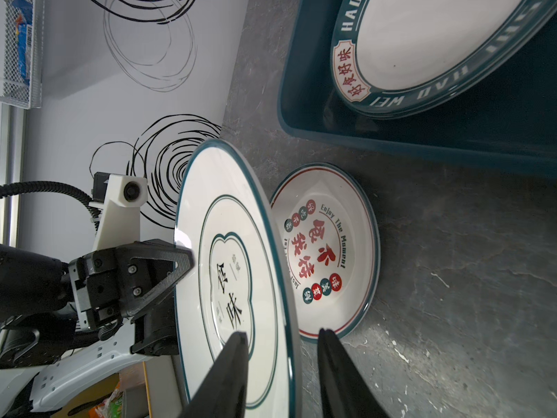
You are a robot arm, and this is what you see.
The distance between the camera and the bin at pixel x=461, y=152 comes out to 5.0 in.
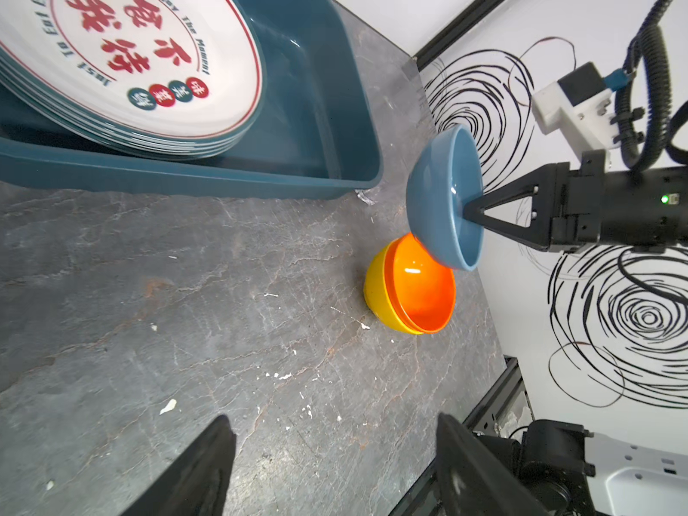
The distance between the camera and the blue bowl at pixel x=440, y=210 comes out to 9.0 in.
